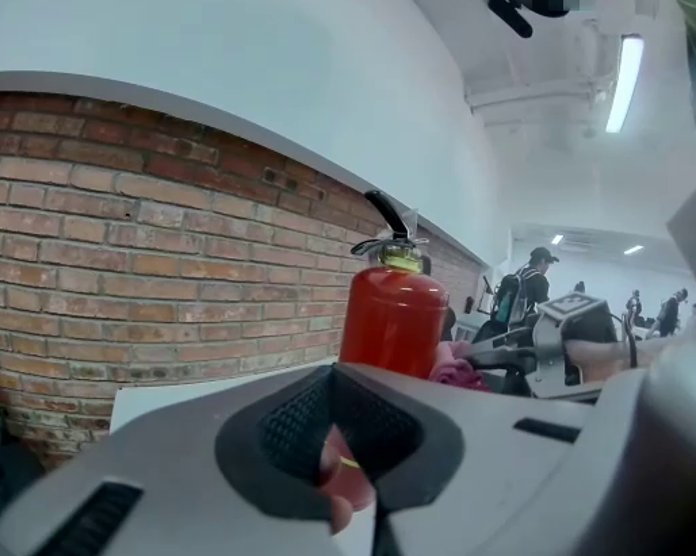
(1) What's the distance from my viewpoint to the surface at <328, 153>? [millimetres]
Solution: Approximately 499 millimetres.
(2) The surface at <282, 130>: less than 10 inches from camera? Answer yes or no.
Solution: No.
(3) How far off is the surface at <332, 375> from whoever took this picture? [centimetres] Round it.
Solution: Approximately 11 centimetres.
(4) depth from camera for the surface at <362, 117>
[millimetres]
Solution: Approximately 558 millimetres.
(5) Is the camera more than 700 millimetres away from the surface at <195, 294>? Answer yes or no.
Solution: No.
